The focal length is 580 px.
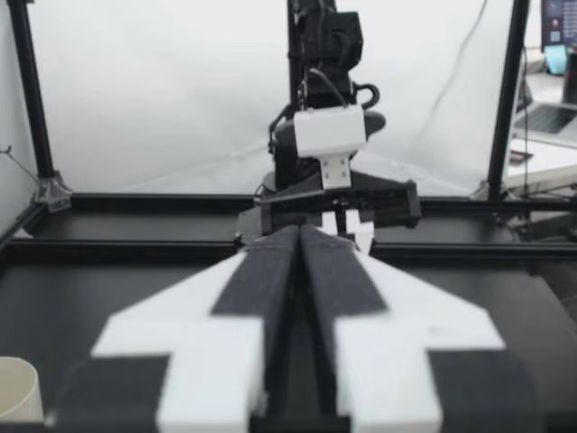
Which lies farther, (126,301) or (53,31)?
(53,31)

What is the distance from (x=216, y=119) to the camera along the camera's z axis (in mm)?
915

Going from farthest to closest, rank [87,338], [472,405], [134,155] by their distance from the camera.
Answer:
[134,155]
[87,338]
[472,405]

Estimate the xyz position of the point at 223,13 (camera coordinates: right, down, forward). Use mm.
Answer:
(-123, -295, 850)

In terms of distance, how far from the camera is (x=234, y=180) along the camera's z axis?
3.142ft

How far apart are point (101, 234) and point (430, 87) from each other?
0.54 m

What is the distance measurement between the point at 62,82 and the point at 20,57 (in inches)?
2.61

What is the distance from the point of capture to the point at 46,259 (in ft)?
2.47

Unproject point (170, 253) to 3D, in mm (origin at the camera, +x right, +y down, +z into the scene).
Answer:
(-181, 53, 768)

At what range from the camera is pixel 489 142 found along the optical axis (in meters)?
0.93

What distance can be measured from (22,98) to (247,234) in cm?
41.2

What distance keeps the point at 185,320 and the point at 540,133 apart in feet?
4.36

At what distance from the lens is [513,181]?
1.06 metres

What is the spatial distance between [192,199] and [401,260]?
348 mm

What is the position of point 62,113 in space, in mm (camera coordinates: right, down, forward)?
(-382, -157, 902)

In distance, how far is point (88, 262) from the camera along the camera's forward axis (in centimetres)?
74.6

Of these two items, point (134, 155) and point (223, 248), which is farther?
point (134, 155)

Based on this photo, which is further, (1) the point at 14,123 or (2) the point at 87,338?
(1) the point at 14,123

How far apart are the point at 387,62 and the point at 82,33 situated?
459 millimetres

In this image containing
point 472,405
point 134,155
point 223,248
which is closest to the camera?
point 472,405

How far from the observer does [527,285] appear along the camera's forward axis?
714 mm

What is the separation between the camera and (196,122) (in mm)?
916

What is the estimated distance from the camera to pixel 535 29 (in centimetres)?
163.7
